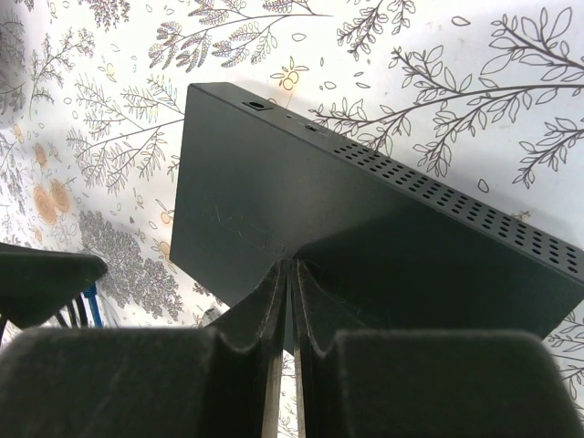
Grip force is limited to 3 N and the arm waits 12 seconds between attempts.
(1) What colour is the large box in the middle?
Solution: Dark grey or black
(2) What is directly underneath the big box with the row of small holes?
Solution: The box is on a white surface patterned with leaves and branches.
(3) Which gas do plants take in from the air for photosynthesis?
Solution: Carbon dioxide
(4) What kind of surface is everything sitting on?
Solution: A white surface with a leafy plant print
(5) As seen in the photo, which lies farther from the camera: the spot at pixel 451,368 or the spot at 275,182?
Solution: The spot at 275,182
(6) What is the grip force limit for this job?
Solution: 3 N
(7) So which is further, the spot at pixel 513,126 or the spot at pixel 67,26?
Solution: The spot at pixel 67,26
